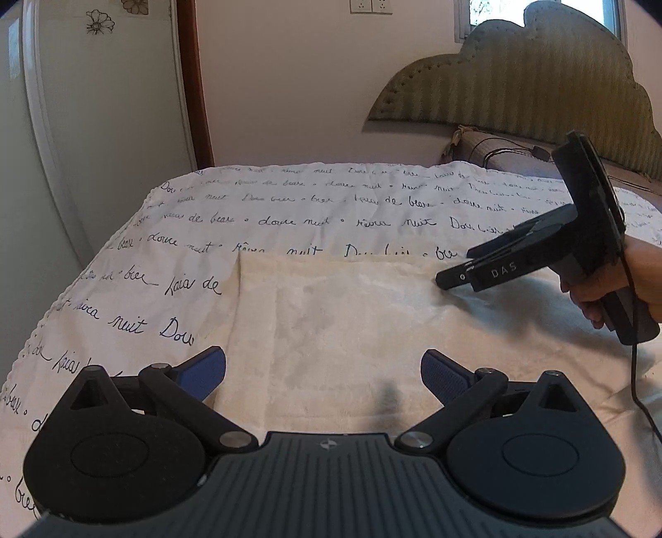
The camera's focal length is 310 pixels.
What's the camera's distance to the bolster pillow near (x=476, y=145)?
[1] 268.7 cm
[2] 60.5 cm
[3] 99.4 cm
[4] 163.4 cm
[3] 99.4 cm
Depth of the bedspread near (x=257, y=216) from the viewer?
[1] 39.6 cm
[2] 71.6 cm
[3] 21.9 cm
[1] 39.6 cm
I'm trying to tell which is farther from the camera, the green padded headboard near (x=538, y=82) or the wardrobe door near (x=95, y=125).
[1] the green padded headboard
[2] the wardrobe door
[1] the green padded headboard
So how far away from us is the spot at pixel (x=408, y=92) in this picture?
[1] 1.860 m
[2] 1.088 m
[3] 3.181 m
[2] 1.088 m
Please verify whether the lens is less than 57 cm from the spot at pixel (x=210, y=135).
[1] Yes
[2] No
[2] No
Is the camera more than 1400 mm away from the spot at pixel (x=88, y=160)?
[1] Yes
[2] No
[2] No
